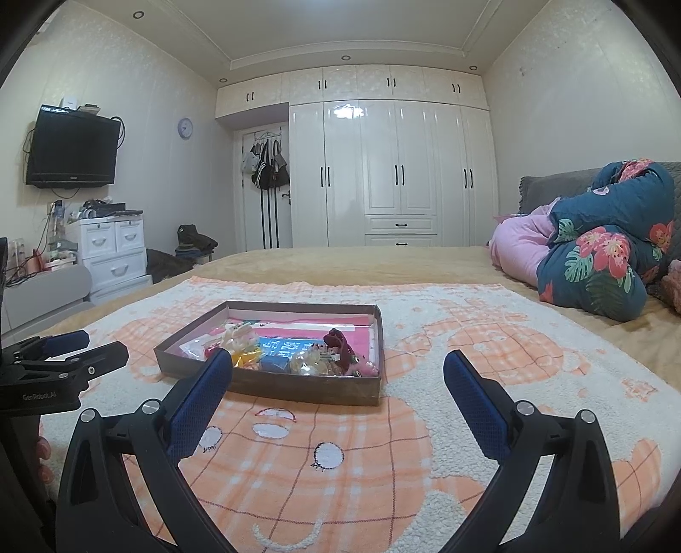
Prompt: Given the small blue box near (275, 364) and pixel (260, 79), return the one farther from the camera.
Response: pixel (260, 79)

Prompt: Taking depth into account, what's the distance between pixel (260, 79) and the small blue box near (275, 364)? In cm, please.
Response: about 347.4 cm

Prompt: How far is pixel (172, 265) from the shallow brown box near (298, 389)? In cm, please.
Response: about 177.0 cm

